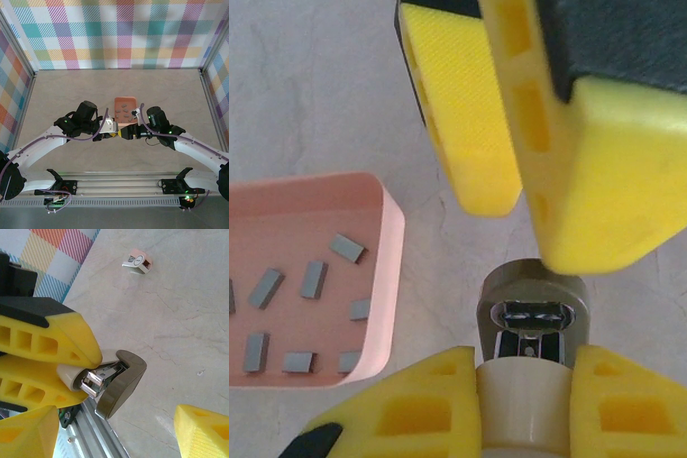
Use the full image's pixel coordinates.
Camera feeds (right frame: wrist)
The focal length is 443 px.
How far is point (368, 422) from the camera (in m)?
0.06
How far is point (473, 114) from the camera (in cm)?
12.5
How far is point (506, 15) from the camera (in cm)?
5.7
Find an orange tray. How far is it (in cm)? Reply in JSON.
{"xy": [388, 263], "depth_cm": 27.5}
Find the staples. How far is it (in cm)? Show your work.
Pixel: (266, 289)
Edges: (254, 307), (278, 271)
Span in the image = √((278 - 254)² + (307 - 271)²) = 43 px
Physical span ≈ 2.8 cm
Distance = focal length × physical span / span in the image = 443 × 2.8 / 43 = 28.8 cm
